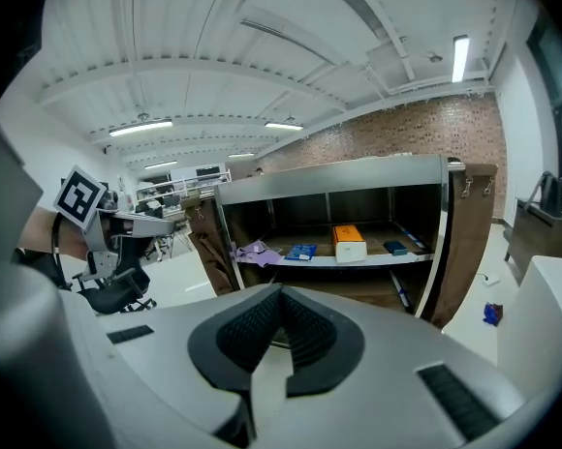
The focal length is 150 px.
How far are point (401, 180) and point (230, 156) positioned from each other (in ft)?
17.402

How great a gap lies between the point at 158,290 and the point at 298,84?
12.911ft

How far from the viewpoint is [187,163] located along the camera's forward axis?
4.277m

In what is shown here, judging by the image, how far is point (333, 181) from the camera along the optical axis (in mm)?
364

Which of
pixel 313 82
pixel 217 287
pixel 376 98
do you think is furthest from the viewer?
pixel 376 98

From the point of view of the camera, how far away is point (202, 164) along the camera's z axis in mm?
4449

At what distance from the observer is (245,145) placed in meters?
4.533

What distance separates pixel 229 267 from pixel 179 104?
318.9 cm

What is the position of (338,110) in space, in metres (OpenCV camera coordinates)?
(1.476, -2.916, 2.979)

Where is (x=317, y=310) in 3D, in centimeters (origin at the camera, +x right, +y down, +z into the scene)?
(2.0, 4.9, 7.7)

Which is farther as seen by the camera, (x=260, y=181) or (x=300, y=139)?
(x=300, y=139)

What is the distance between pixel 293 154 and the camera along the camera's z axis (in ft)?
14.434

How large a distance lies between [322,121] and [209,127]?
9.868 ft

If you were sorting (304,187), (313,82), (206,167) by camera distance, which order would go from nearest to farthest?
(304,187) < (313,82) < (206,167)

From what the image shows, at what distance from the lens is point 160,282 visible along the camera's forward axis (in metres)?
1.750

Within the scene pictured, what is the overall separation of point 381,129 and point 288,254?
359.7 centimetres

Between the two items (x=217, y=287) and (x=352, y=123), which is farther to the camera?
(x=352, y=123)

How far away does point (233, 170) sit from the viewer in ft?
15.621

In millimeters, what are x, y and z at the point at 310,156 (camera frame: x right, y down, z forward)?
(870, -2017, 3996)

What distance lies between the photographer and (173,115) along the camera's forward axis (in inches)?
85.65

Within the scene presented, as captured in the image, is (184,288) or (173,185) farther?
(173,185)

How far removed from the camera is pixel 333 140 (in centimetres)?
336.5

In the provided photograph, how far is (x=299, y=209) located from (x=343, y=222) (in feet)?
0.885
